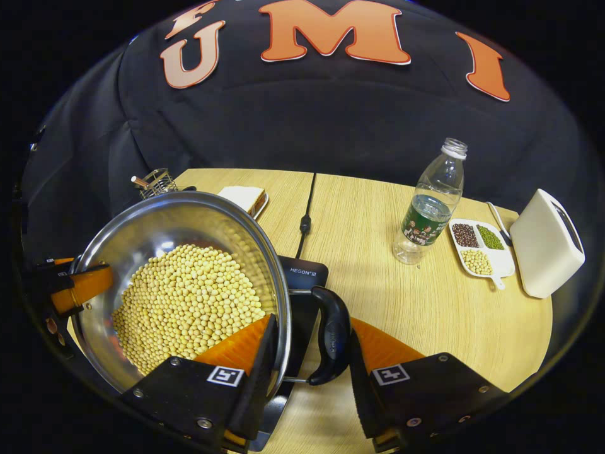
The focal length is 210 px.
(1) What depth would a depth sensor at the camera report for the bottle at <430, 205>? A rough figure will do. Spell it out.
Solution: twenty centimetres
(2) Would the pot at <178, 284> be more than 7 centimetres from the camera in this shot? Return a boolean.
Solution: true
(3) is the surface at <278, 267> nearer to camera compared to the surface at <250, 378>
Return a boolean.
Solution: false
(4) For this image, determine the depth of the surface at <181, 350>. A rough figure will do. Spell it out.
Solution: thirteen centimetres
